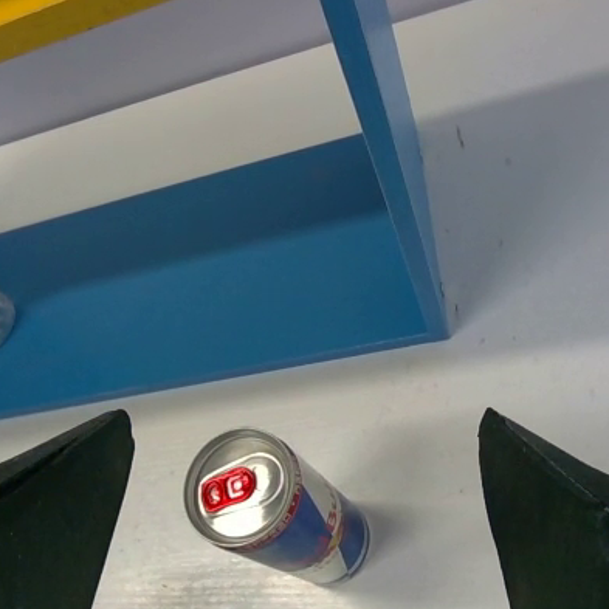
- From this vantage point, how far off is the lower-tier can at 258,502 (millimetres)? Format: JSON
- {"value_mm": 252}
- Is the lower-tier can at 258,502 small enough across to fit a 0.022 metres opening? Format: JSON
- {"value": false}
